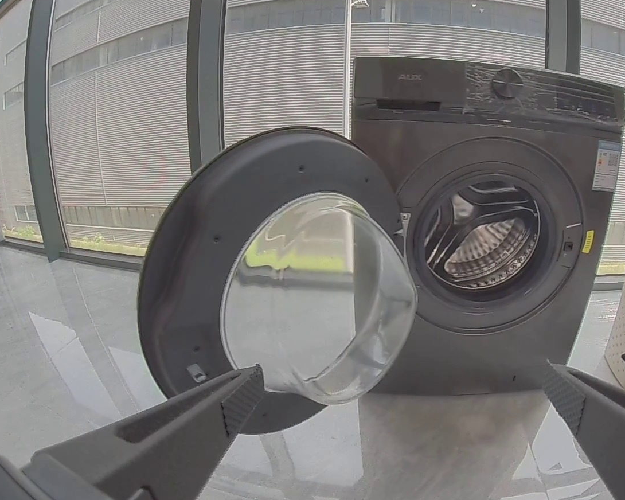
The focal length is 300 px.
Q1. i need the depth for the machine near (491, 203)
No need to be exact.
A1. ~55 cm

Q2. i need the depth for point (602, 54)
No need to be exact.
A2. ~68 cm

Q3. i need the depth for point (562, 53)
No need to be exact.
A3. ~69 cm

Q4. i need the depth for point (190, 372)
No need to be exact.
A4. ~32 cm

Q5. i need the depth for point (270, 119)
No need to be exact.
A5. ~124 cm

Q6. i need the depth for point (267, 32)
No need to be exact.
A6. ~112 cm

